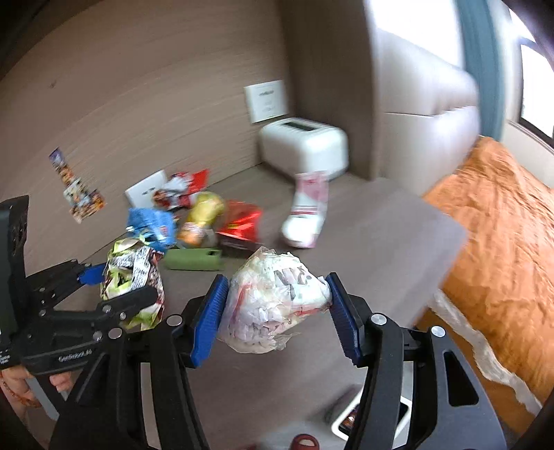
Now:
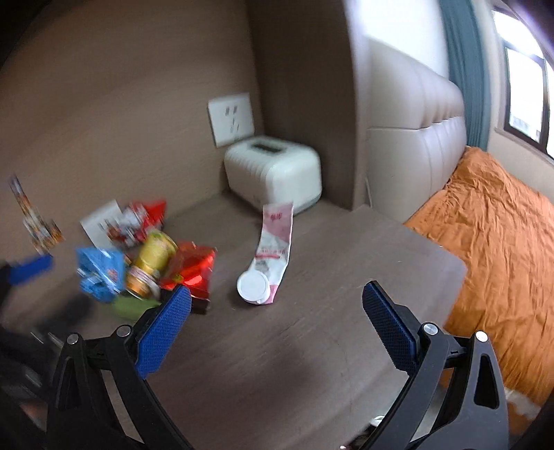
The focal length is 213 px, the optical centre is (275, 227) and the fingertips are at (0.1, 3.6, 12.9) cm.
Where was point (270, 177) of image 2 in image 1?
[302, 151]
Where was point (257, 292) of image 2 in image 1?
[301, 239]
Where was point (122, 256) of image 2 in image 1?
[171, 215]
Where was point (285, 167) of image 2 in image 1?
[315, 143]
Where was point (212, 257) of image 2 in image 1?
[258, 212]
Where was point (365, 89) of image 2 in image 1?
[382, 81]
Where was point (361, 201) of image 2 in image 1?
[379, 174]
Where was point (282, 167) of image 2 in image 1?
[312, 143]
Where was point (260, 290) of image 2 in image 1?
[303, 237]
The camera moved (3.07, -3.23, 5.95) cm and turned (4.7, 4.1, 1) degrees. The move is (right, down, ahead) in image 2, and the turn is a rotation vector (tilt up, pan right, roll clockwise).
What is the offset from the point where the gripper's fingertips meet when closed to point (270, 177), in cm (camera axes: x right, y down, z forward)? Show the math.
Same point in image 1: (302, 151)
Lens distortion: too large to triangulate
Depth ≈ 28.9 cm
Right of the camera ≈ -0.8 cm
Down from the camera ≈ -6.9 cm
From the fingertips = (right, down, depth) − fingertips = (-0.8, -6.9, 28.9) − (0.1, 3.6, 12.9) = (-0.9, -10.5, 16.0) cm
Between the fingers? no
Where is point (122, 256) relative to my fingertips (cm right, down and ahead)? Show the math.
Same point in image 1: (171, 215)
Lens distortion: too large to triangulate
Depth ≈ 25.7 cm
Right of the camera ≈ -23.1 cm
Down from the camera ≈ 4.4 cm
From the fingertips = (right, down, depth) − fingertips = (-23.1, 4.4, 25.7) − (0.1, 3.6, 12.9) = (-23.2, 0.8, 12.8) cm
Between the fingers? no
